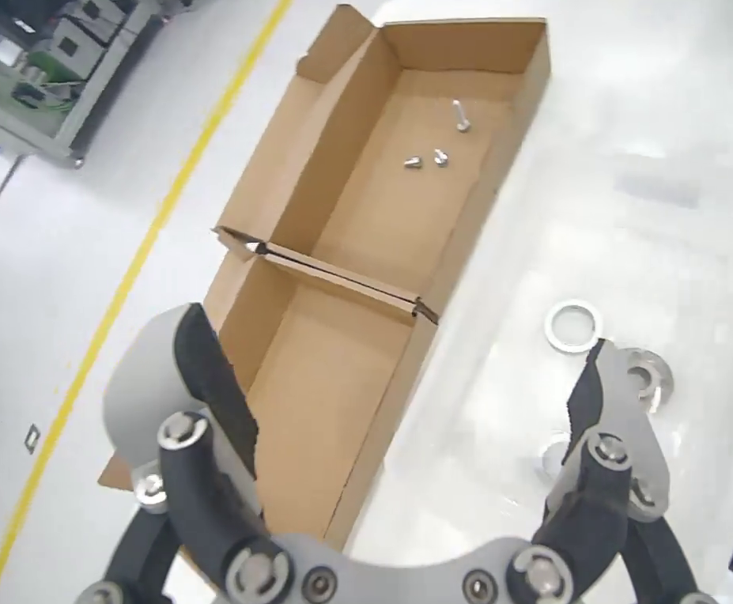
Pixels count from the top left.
more distant: pixel x=279, y=380 or pixel x=8, y=356 = pixel x=8, y=356
camera depth of pixel x=175, y=324 (cm) = 9.7
pixel x=163, y=198 depth estimate (cm) = 201.4
estimated 3D distance, pixel x=721, y=224 to pixel x=175, y=324 (cm) = 41.7
